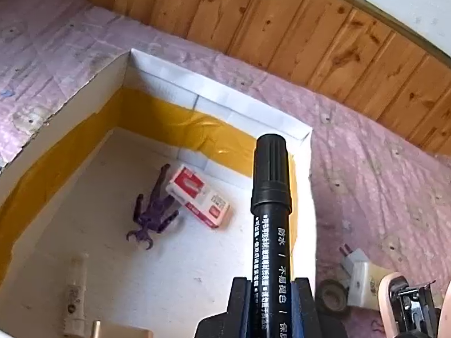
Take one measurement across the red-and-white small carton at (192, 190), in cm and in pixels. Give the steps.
Physical size ≈ 7.3 cm
Endpoints: (173, 175), (225, 217)
Apparent size = √((225 − 173)² + (217 − 175)²) = 67 px
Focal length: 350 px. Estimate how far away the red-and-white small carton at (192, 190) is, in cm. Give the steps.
Distance from the camera = focal length × physical size ÷ apparent size = 350 × 7.3 ÷ 67 = 38.1 cm
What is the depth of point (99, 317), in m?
0.266
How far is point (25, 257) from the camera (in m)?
0.260
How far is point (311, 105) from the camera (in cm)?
67.4
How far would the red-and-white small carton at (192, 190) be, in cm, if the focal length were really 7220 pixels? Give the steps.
Distance from the camera = focal length × physical size ÷ apparent size = 7220 × 7.3 ÷ 67 = 786.7 cm
